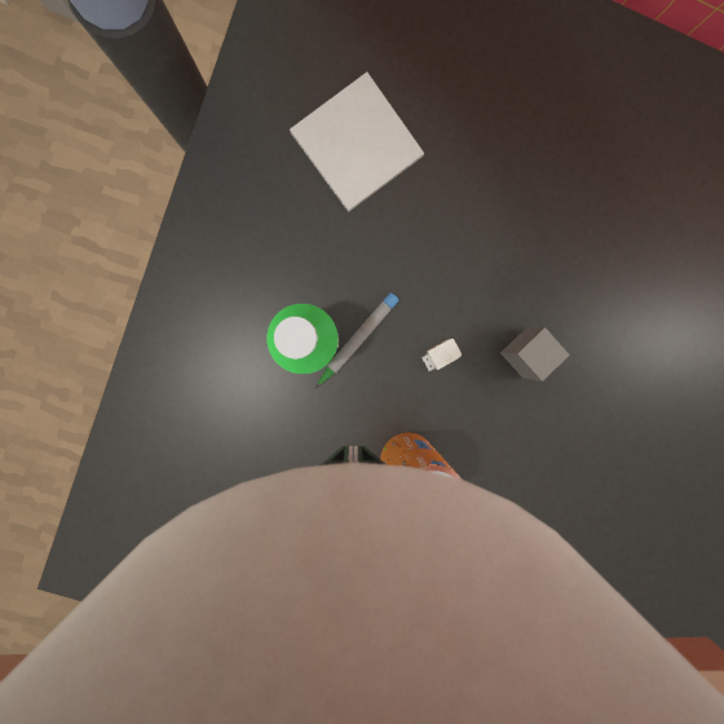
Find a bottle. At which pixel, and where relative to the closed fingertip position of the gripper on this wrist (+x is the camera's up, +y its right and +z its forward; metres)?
(303, 339), offset (0.053, -0.039, 0.108)

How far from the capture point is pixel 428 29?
0.404 m

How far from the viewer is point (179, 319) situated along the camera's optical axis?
0.403 meters

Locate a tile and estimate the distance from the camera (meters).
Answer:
(357,141), 0.399 meters

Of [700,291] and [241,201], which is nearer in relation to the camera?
[241,201]

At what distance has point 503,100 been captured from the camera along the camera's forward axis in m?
0.414

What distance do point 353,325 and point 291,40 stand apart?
32.8cm

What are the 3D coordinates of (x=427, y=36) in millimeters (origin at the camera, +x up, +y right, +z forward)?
(377, 76, 405)

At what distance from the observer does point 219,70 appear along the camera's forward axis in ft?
1.288

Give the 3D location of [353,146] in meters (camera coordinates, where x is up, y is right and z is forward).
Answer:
(0.246, -0.010, 0.399)

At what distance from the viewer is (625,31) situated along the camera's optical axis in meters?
0.419

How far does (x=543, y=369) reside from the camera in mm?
389

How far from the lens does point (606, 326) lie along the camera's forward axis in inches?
17.14

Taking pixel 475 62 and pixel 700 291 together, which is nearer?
pixel 475 62

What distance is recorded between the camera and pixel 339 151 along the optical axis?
1.307ft

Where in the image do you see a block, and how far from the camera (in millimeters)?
(534, 353), 387 millimeters

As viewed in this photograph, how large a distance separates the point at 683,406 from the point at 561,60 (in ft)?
1.483

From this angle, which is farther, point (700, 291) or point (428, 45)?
point (700, 291)

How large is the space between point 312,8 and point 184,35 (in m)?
1.101

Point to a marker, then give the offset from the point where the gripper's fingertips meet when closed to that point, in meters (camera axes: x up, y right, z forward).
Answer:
[358,338], offset (0.064, 0.000, 0.260)

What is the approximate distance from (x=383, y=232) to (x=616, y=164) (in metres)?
0.298

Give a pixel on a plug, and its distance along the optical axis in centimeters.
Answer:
(441,354), 41.4 centimeters
